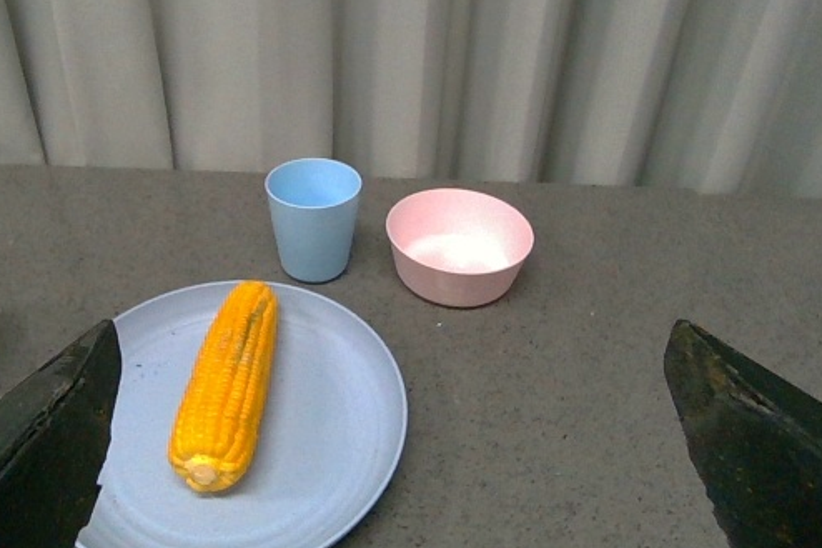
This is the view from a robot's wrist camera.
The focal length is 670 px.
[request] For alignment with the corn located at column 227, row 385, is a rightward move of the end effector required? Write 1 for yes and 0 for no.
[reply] 0
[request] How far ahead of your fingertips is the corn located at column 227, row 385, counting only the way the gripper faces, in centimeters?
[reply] 20.4cm or so.
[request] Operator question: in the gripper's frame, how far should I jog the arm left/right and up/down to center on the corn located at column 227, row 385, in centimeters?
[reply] The gripper should go 6.7cm left and 22.7cm down.
